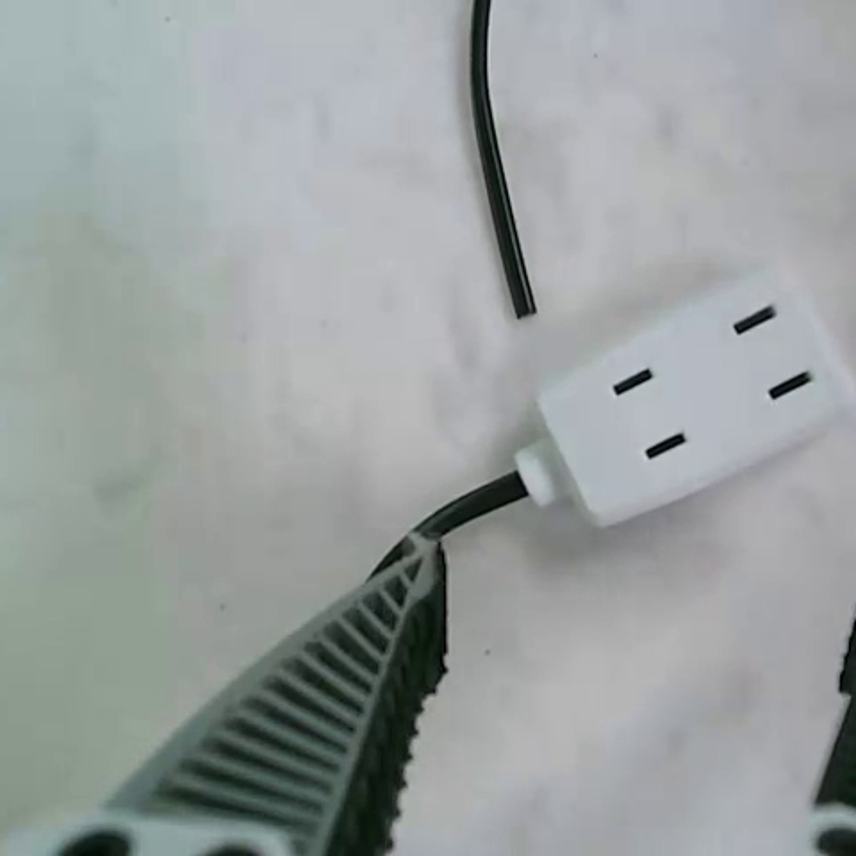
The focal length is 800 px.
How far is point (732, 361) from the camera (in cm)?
13.0
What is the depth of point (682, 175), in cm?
14.9
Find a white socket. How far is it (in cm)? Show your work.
Position in the image: (687, 402)
Edges: (560, 463), (822, 332)
Apparent span = sqrt((822 - 560)^2 + (463 - 332)^2) = 293 px
Actual span: about 4.6 cm
Depth = focal length * actual span / apparent span = 800 * 4.6 / 293 = 12.6 cm
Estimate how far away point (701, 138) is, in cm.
14.8
